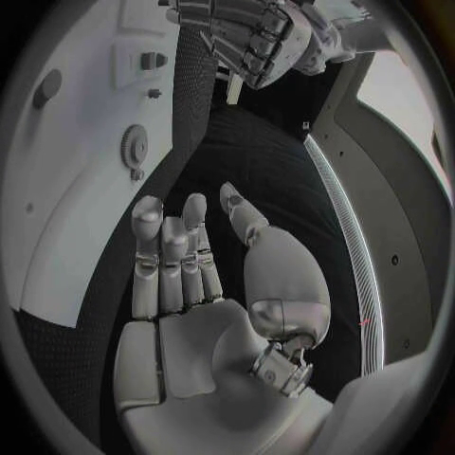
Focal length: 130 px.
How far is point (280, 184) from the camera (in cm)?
120.6
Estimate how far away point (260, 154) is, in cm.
139.4
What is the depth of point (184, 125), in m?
0.360
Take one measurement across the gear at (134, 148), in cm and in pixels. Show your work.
Physical size ≈ 6.1 cm
Edge pixels: (134, 125), (134, 170)
Size in the image = 170 − 125 = 45 px
